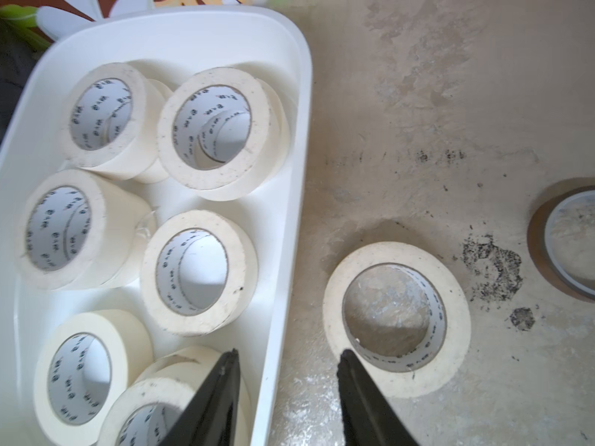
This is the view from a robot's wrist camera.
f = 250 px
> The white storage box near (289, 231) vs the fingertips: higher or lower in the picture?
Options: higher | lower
higher
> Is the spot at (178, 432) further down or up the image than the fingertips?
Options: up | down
down
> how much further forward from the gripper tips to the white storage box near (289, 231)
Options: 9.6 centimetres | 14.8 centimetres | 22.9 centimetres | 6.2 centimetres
9.6 centimetres
